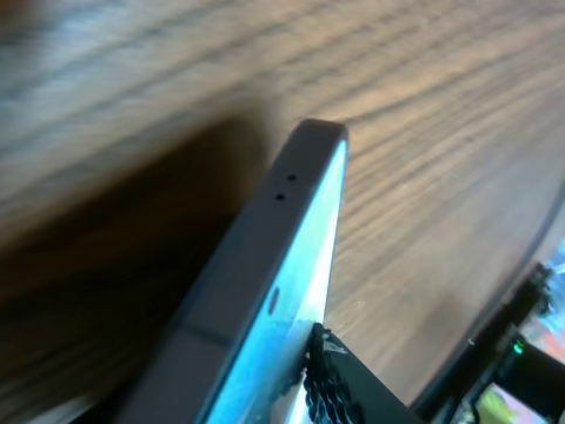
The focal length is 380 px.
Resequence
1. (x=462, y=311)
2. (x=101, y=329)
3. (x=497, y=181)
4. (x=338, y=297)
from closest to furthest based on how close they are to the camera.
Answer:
(x=101, y=329) → (x=338, y=297) → (x=497, y=181) → (x=462, y=311)

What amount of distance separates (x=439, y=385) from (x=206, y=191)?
41.7cm

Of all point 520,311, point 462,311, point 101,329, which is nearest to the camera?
point 101,329

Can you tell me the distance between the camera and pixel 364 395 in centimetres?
6.3

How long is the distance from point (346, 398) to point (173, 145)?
53 mm

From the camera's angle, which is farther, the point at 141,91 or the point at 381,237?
the point at 381,237

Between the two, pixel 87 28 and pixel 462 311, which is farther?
pixel 462 311

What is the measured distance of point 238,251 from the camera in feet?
0.198

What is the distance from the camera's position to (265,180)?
0.069 meters

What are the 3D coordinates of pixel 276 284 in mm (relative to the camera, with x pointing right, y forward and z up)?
(-1, 60, -11)

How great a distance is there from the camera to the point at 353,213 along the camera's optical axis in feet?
0.408

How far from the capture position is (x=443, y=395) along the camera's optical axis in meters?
0.403

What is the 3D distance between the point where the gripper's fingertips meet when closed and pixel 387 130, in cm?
7.3

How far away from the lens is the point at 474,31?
0.126 meters

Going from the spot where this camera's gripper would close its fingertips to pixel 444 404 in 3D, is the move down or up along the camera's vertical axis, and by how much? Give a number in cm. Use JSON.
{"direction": "down", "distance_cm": 16.2}

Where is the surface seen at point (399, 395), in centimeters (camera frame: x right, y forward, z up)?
(9.2, 31.0, -14.6)

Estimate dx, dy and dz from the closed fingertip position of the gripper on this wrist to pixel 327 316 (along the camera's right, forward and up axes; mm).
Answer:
(25, 52, -6)

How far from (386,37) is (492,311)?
436 mm

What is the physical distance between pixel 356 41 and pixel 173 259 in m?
0.064

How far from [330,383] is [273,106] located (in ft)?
0.188

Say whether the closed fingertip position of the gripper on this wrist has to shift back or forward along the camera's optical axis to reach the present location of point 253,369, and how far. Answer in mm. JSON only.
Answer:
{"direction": "back", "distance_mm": 36}

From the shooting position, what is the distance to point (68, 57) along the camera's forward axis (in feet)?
0.164

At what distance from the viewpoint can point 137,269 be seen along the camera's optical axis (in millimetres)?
74

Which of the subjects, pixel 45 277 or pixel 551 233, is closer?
pixel 45 277

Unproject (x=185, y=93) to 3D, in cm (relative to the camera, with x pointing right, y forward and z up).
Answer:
(-1.7, 6.5, 2.0)

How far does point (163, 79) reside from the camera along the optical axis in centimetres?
6.1
